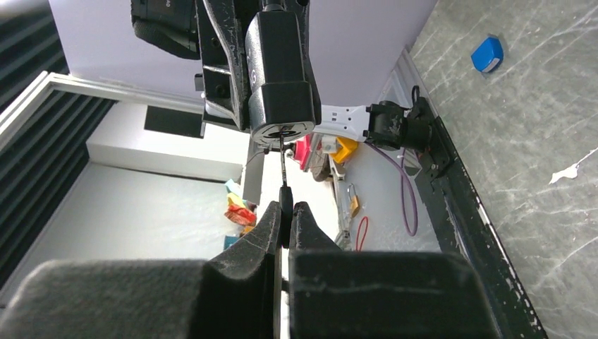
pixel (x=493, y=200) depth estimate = 0.461 meters
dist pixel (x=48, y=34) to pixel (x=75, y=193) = 1.576 meters
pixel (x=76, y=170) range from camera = 3.286 meters
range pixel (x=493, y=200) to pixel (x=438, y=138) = 0.177 meters
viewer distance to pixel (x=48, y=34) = 2.522 meters
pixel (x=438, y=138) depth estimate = 0.600 meters
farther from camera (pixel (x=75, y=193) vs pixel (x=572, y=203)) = Pixel (x=75, y=193)
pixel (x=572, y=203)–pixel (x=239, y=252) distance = 0.425 meters
